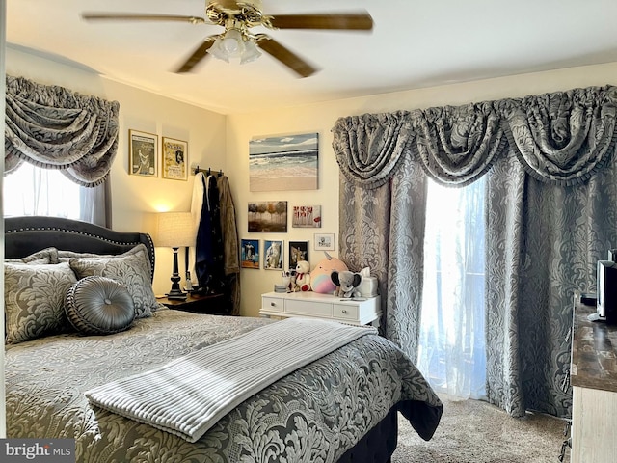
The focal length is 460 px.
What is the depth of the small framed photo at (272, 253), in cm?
448.8
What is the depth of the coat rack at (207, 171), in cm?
444.5
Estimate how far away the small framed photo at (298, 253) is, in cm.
434.4
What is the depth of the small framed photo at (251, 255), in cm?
462.1
